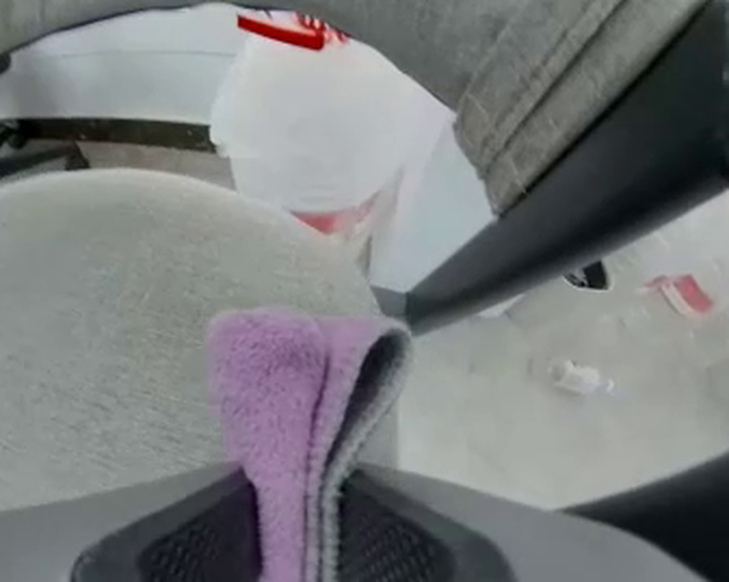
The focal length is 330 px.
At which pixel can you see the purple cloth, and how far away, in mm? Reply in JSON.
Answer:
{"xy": [286, 412], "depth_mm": 90}

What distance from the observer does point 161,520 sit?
54mm

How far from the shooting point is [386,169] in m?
0.475

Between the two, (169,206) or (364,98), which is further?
(364,98)

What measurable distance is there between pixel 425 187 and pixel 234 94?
0.274 m

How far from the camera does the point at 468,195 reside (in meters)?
0.445

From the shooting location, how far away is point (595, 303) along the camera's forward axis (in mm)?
676

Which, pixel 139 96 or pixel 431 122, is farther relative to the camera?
pixel 139 96

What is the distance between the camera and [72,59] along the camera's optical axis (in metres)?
0.540

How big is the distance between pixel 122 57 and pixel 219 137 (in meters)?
0.569

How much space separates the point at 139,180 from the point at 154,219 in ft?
0.157

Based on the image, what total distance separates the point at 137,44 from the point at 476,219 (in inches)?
32.79

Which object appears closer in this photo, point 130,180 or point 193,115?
point 130,180

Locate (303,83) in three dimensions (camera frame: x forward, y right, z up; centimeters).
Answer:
(34.3, -6.2, 24.4)

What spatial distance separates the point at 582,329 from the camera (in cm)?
81.6

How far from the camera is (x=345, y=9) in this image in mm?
157

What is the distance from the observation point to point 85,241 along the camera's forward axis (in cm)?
16.9

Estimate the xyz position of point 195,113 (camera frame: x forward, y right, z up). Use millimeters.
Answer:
(719, -419, 473)
